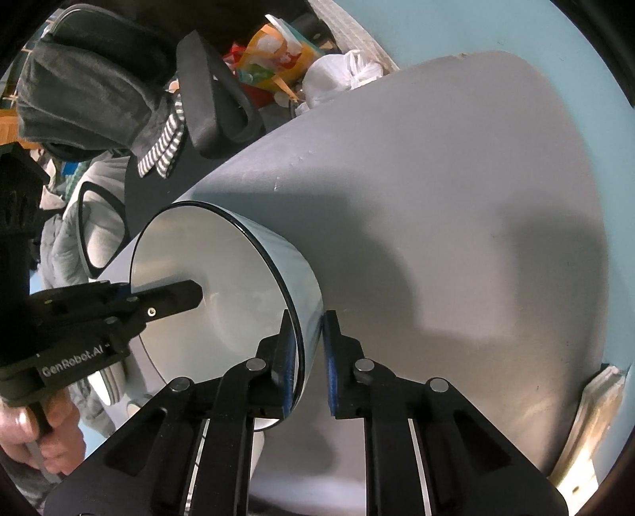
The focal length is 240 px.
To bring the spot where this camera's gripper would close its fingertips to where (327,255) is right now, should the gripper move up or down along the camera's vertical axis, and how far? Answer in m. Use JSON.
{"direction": "up", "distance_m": 0.038}

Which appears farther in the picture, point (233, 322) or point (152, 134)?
point (152, 134)

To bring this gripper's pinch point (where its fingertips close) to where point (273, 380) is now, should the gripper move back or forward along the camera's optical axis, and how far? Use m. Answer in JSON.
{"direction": "back", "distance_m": 0.055}

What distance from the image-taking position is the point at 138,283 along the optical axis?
0.123 m

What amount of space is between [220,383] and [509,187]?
0.161 m

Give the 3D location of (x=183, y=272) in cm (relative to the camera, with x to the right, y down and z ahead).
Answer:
(-8.0, 1.0, 14.1)

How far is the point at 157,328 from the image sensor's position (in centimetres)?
13.1

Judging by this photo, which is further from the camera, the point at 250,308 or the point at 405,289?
the point at 250,308

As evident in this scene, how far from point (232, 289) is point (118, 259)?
0.645ft

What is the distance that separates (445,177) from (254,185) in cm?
11.3

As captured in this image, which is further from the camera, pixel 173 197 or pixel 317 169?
pixel 173 197

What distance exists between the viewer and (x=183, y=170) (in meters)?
0.447

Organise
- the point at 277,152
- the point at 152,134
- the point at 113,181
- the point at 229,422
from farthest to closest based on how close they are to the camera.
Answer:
the point at 113,181 → the point at 152,134 → the point at 277,152 → the point at 229,422

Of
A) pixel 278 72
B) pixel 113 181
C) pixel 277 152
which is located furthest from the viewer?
pixel 113 181

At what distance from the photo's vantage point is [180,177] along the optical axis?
454 mm

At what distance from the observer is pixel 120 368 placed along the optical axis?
0.779 ft

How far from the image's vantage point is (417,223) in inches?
4.58

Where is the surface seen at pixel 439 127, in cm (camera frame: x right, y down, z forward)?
(7.0, -7.0, 10.3)

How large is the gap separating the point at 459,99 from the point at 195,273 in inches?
7.61

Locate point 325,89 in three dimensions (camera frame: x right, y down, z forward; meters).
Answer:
(0.035, -0.370, 0.439)

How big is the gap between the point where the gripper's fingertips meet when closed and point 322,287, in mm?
23

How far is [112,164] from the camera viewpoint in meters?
0.826

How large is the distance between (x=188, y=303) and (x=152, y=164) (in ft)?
1.683

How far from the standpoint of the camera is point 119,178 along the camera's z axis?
840 millimetres

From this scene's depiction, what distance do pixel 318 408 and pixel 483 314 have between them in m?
0.128

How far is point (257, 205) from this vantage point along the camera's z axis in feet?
0.484

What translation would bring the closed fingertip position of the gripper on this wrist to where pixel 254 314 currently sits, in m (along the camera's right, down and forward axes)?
(-0.036, 0.000, 0.022)
